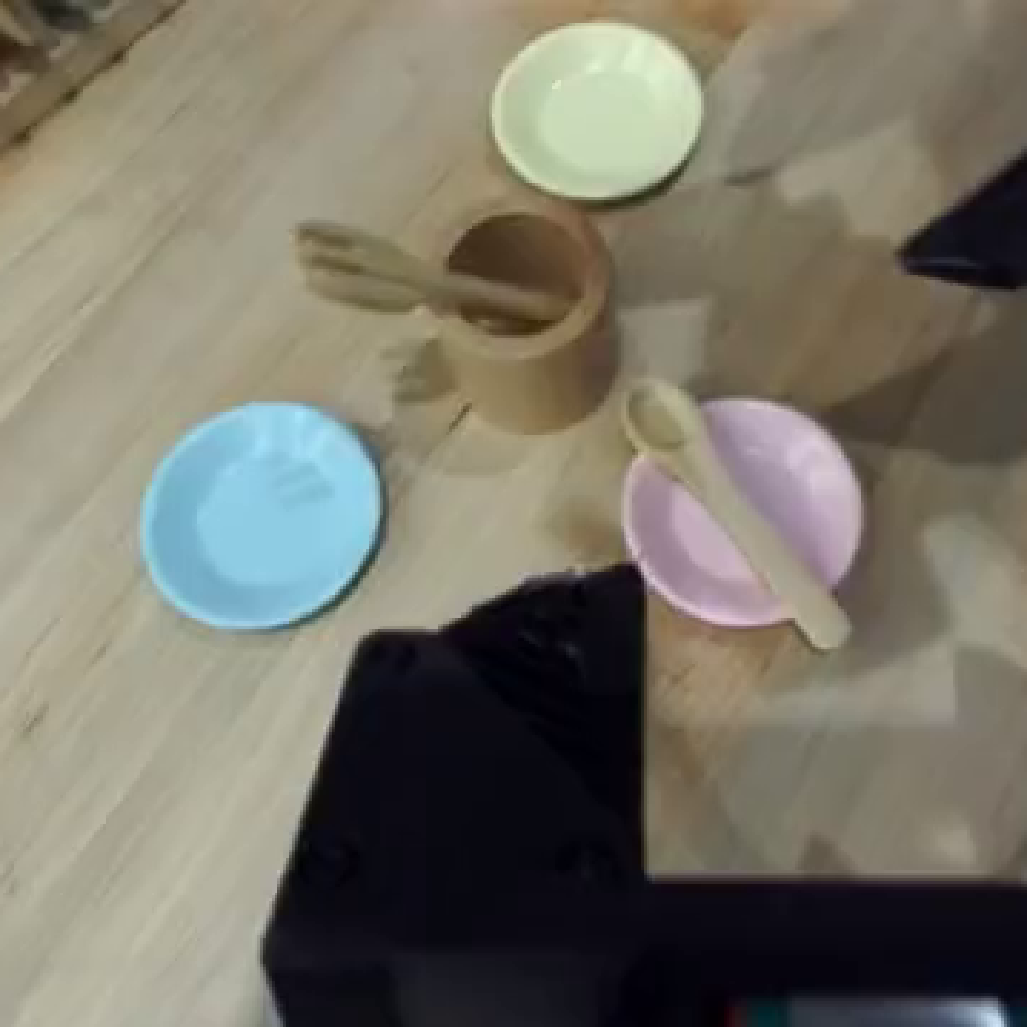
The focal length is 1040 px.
Between the wooden fork at column 393, row 273 and the pink plate at column 776, row 462, what's closest to the camera? Tell me briefly. The wooden fork, I think.
So which is further, the pale yellow plate at column 602, row 112 or the brown wooden cup at column 527, row 321? Tell me briefly. My answer is the pale yellow plate.
Tell me how wide the light blue plate at column 261, row 510 is. I need it in millimeters. Tell me briefly. Probably around 80 millimetres.
